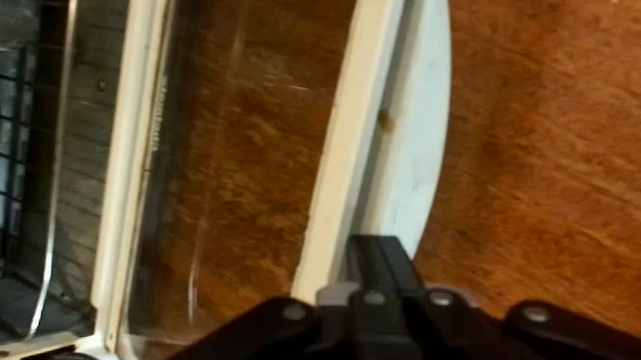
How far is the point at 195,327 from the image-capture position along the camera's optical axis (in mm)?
305

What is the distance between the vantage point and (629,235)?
0.690ft

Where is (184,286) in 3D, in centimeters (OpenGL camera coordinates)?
(-7.5, -5.8, -30.9)

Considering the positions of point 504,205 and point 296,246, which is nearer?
point 504,205

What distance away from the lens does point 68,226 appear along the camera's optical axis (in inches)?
12.96

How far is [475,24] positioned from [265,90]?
0.328ft

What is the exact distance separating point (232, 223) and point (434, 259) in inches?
4.11

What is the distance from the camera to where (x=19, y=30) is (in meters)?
0.304

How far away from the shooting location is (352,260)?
6.05 inches

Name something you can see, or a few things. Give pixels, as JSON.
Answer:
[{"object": "glass door", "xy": [237, 125]}]

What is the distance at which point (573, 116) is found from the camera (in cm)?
21.9

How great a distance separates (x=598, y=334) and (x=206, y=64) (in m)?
0.235

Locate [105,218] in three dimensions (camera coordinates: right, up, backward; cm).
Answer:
(-11.4, -2.0, -29.6)

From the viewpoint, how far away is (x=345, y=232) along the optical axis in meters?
0.164

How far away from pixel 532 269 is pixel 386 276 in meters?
0.104

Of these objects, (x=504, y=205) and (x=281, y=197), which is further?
(x=281, y=197)

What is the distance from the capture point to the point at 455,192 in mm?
239

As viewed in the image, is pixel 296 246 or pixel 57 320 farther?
pixel 57 320
